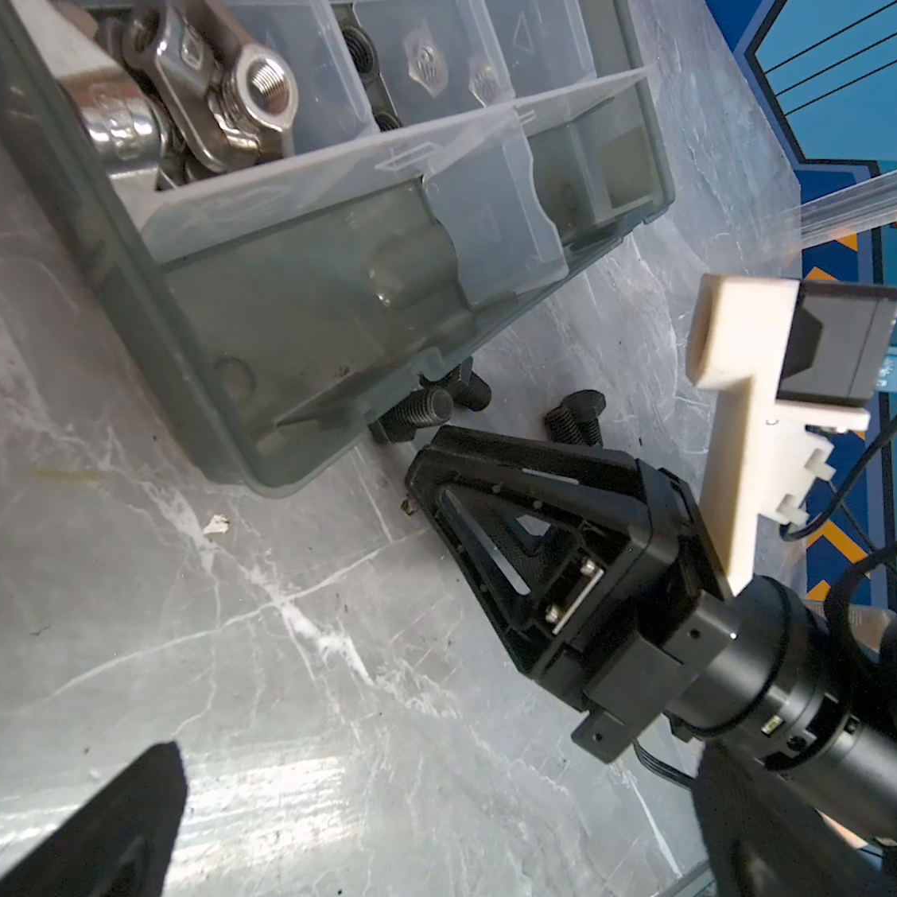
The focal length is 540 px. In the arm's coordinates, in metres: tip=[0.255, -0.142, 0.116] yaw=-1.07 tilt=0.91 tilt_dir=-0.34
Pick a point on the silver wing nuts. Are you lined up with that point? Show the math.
Silver wing nuts: at (210, 108)
Going straight down, the gripper lands at: (208, 664)
Gap right in the image ≈ -0.014 m
Gap up in the image ≈ 0.153 m
Image right, in the arm's axes = (cos(yaw), sin(yaw)) = (cos(-1.07), sin(-1.07)) = (0.480, -0.877)
Image up, in the arm's axes = (-sin(yaw), cos(yaw)) = (0.877, 0.480)
Move = gap right · image right + gap up · image up = -0.014 · (0.480, -0.877) + 0.153 · (0.877, 0.480) = (0.127, 0.086) m
Goal = tip + move = (0.255, -0.142) + (0.127, 0.086) = (0.382, -0.056) m
Distance to move = √(0.127² + 0.086²) = 0.153 m
Lined up (within 0.02 m)? 0.153 ≥ 0.02, so no
